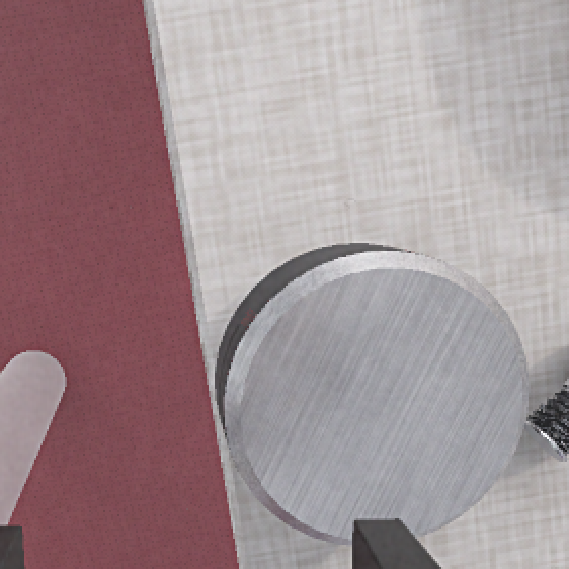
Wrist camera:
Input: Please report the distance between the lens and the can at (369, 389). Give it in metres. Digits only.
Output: 0.184
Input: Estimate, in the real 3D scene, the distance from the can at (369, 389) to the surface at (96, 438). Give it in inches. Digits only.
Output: 33.3
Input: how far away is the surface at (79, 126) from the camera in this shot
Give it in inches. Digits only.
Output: 34.9
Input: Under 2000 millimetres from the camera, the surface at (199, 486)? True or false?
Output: true
